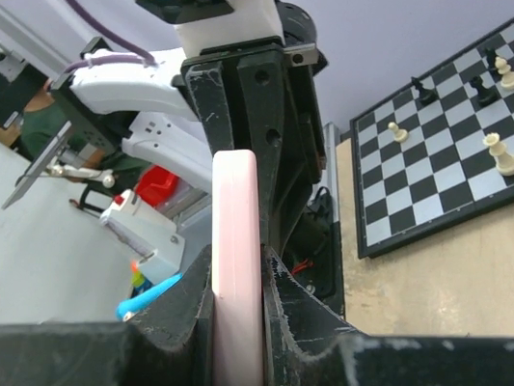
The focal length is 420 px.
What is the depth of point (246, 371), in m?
0.089
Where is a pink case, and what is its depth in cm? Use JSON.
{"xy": [234, 194], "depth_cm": 10.7}
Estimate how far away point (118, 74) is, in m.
0.447
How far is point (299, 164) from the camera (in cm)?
26.4
